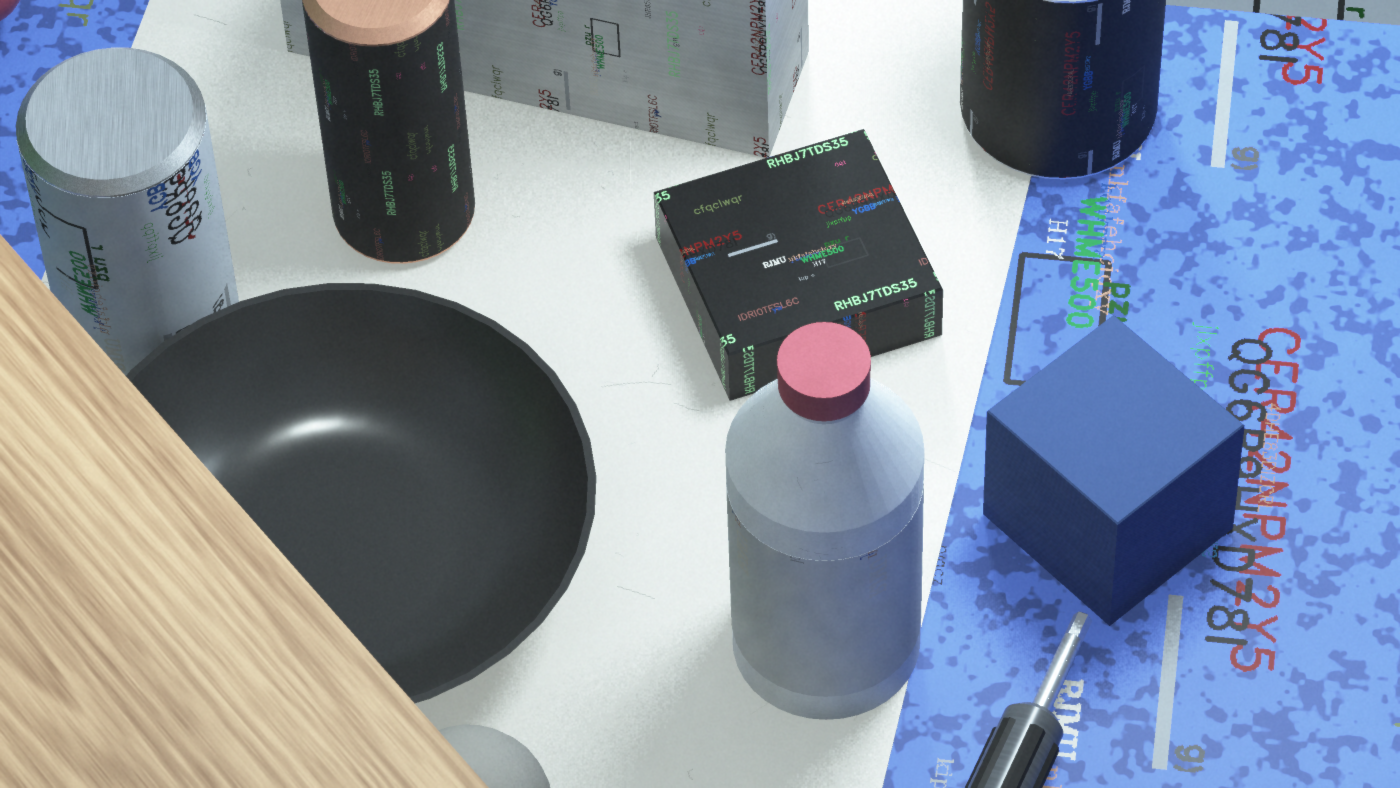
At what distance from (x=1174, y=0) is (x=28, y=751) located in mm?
1560

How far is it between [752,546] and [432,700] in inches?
5.71

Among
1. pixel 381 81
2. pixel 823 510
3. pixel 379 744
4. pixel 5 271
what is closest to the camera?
pixel 379 744

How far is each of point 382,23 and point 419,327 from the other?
0.12m

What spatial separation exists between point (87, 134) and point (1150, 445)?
38.1 centimetres

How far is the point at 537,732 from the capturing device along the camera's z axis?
5.504ft

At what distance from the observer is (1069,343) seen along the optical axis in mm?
1770

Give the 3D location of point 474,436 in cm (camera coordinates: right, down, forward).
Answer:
(-8.0, 1.5, 173.7)

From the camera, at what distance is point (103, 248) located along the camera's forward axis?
1.69 meters

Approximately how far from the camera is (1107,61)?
5.759 feet

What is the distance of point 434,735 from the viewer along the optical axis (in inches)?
50.40

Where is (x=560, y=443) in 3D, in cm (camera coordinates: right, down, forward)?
(-4.9, 1.7, 171.3)

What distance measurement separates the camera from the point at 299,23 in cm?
184.0

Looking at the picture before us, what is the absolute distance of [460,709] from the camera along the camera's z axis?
1684mm

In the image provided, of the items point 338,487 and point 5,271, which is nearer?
point 5,271

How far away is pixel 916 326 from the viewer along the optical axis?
1.76m

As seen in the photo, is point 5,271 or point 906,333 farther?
point 906,333

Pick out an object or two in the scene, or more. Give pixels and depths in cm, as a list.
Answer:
- bowl (391, 463): 174.0 cm
- bottle (825, 531): 158.4 cm
